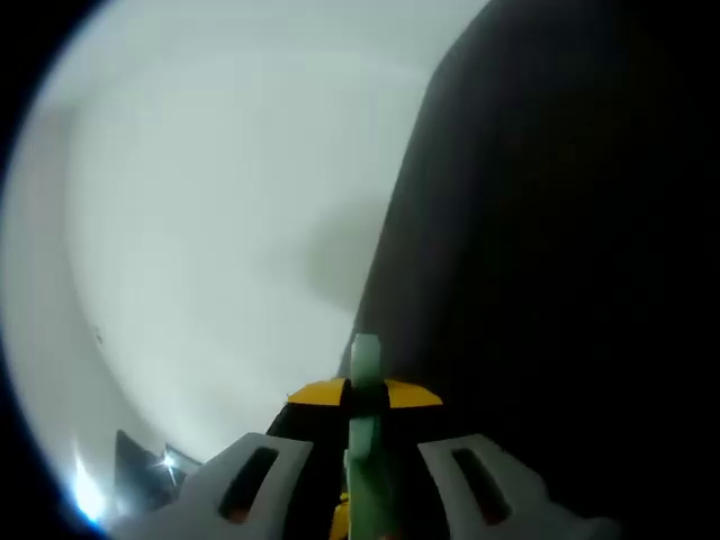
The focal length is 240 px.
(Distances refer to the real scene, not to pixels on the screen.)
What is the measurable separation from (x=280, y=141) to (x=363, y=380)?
483mm

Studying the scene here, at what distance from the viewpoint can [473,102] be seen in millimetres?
137

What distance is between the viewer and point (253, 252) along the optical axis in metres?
0.51

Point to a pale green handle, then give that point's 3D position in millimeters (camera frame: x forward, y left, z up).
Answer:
[366,439], at (95, -2, -81)

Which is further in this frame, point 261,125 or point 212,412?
point 212,412

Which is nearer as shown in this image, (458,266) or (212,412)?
(458,266)

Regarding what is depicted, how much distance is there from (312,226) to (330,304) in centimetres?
19.1

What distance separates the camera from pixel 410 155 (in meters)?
0.37

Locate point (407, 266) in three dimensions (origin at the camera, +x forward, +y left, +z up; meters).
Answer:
(0.227, -0.044, 0.007)

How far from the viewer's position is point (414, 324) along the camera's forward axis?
173 mm

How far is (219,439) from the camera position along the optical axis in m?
0.91

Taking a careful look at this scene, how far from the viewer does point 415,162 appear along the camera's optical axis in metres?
0.31

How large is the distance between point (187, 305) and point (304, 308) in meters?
0.38

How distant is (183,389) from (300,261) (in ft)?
2.85

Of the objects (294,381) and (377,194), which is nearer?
(377,194)

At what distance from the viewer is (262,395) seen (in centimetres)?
70.8

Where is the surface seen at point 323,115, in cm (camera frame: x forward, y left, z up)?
(39.9, 7.7, 31.8)

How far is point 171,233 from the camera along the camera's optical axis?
0.48 m
